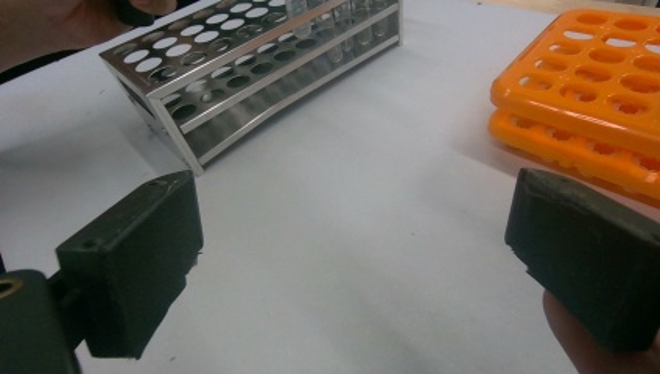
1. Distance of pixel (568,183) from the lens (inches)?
3.0
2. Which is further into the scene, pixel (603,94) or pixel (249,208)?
pixel (249,208)
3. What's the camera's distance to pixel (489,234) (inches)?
7.4
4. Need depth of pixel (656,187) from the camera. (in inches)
6.7
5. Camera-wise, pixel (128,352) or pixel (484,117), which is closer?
pixel (128,352)
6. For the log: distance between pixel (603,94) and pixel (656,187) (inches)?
2.1
